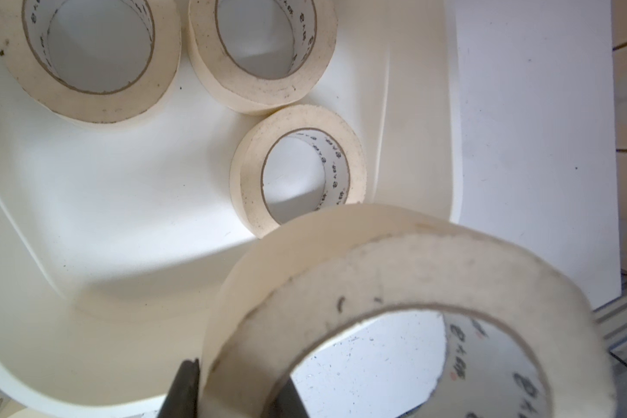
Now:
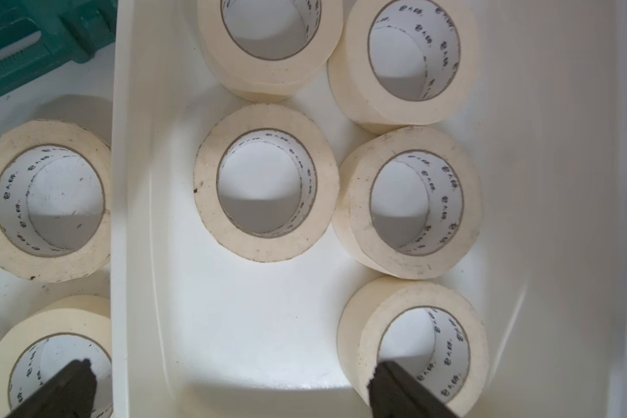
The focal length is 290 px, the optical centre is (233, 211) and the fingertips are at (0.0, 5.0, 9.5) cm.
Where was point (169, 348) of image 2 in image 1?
[46, 251]
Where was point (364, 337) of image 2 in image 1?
[243, 176]
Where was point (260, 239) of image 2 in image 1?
[103, 96]
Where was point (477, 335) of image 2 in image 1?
[351, 145]
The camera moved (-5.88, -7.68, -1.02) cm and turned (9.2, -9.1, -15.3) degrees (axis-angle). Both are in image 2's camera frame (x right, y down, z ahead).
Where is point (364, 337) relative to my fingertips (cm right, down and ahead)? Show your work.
Same point in image 1: (243, 176)
Lens distortion: small, but non-square pixels can throw off triangulation
Depth ≈ 23.3 cm
Right of the camera ≈ 10.5 cm
Down from the camera ≈ 9.5 cm
From the fingertips = (right, down, depth) − fingertips = (10.5, 9.5, 23.3) − (0.0, 5.0, 9.5) = (10.5, 4.5, 13.8) cm
Would the fingertips close on that exact spot? no
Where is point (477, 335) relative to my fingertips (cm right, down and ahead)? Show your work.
Same point in image 1: (351, 145)
Lens distortion: small, but non-square pixels can throw off triangulation
Depth ≈ 24.1 cm
Right of the camera ≈ 20.3 cm
Down from the camera ≈ 9.7 cm
From the fingertips = (right, down, depth) − fingertips = (20.3, 9.7, 24.1) − (0.0, 5.0, 9.5) = (20.3, 4.7, 14.6) cm
Would the fingertips close on that exact spot? no
